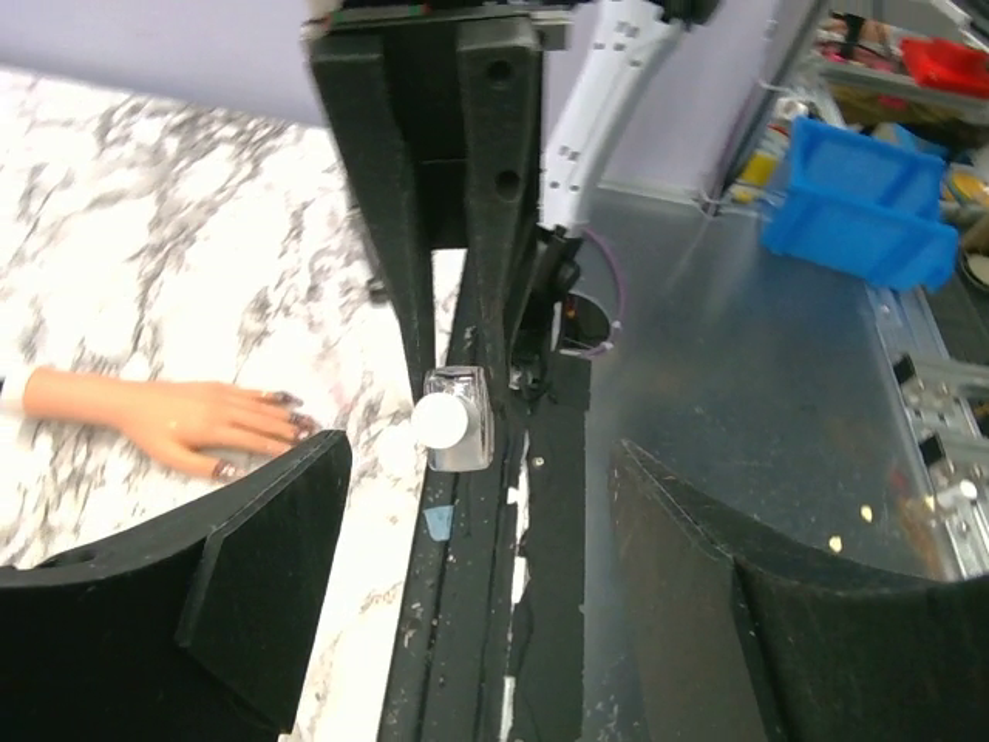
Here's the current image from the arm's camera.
<question>Any idea how wide the white cap at (441, 418) is? Report lengths in cm. Reply in plain English.</question>
<answer>I'd estimate 1.6 cm.</answer>
<question>Along the viewing direction, how far away is the white cap at (441, 418)? Report lengths in cm. Reply in plain English.</question>
<answer>16.7 cm from the camera.</answer>
